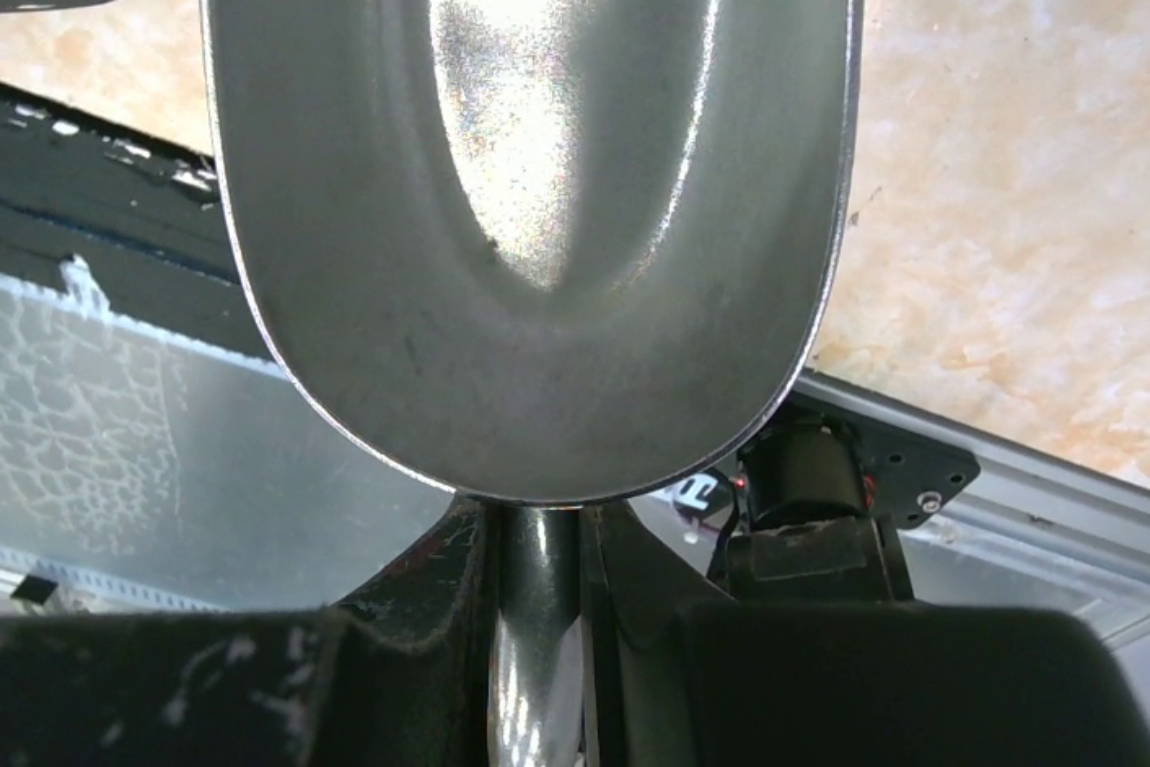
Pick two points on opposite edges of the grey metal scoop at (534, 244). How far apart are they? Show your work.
Actual span ≈ 8.2 cm
Edge pixels: (235, 244), (838, 244)
Span in the image = 838 − 235 = 603 px
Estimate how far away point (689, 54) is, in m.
0.109
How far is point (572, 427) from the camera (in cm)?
11.5
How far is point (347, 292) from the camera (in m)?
0.112
